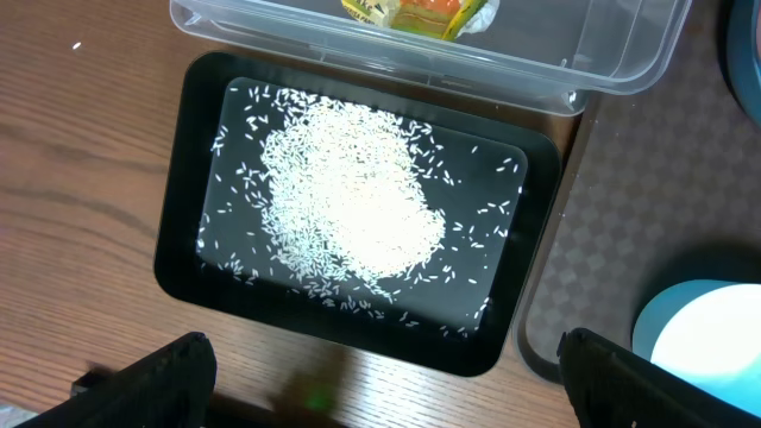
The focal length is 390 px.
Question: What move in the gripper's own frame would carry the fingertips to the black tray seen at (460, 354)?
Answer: Right by 6.3 cm, down by 16.8 cm and forward by 16.0 cm.

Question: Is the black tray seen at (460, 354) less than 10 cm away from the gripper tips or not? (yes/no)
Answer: No.

